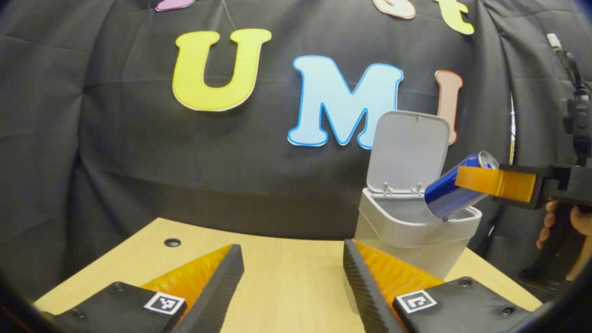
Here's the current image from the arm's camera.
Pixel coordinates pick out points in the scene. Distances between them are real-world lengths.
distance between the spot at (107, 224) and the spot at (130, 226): 6.8 inches
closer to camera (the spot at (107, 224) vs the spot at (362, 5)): the spot at (362, 5)
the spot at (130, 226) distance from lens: 30.0 inches
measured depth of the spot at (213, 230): 29.3 inches
